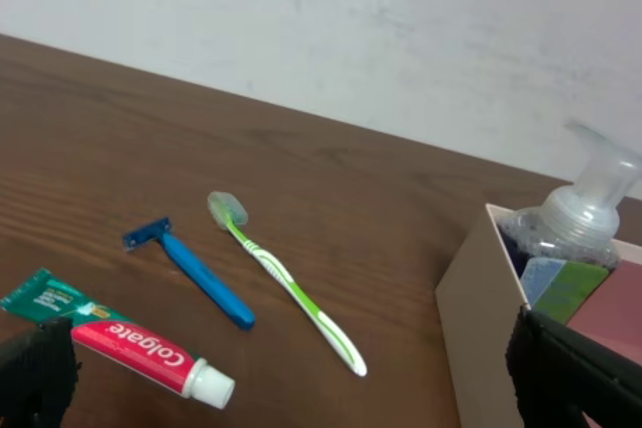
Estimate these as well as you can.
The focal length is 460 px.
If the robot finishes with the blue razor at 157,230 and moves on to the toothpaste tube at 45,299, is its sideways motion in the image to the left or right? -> left
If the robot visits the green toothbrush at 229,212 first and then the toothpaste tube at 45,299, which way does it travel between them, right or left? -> left
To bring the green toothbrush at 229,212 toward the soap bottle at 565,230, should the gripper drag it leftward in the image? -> no
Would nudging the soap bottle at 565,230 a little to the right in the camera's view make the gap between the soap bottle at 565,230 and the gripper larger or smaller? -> larger
